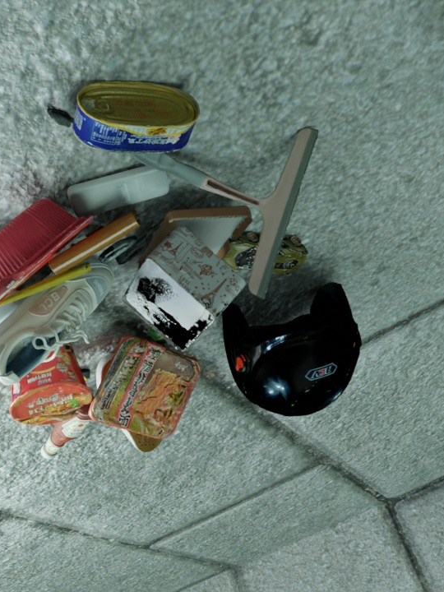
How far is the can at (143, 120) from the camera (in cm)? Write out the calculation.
Edge pixels: (73, 116), (198, 116)
Real size ~ 14.8 cm
Apparent size = 198 - 73 = 125 px
Focal length ~ 750 px
Distance from the camera = focal length * real size / apparent size = 750 * 14.8 / 125 = 88.8 cm
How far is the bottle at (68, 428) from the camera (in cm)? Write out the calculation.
Edge pixels: (40, 451), (89, 410)
Real size ~ 12.8 cm
Apparent size = sqrt((89 - 40)**2 + (451 - 410)**2) = 64 px
Distance from the camera = focal length * real size / apparent size = 750 * 12.8 / 64 = 150.0 cm
